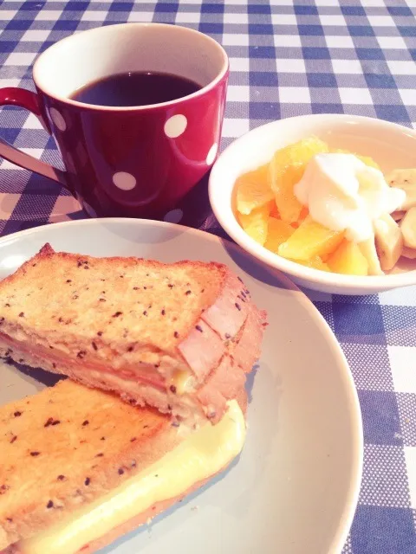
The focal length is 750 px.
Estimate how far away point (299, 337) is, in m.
0.342
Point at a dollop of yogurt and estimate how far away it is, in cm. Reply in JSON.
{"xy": [347, 195], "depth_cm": 35.9}
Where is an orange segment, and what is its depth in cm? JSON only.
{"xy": [291, 174], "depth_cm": 37.7}
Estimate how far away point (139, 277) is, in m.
0.362
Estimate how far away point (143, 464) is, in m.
0.312
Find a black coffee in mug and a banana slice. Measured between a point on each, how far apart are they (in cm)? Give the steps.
Black coffee in mug: at (135, 88), depth: about 39.3 cm
Banana slice: at (387, 241), depth: about 36.2 cm
Difference in the image plane: about 14.9 cm
Depth difference = 39.3 - 36.2 = 3.1 cm
Distance = sqrt(difference in the image plane^2 + depth difference^2) = sqrt(14.9^2 + 3.1^2) = 15.2 cm
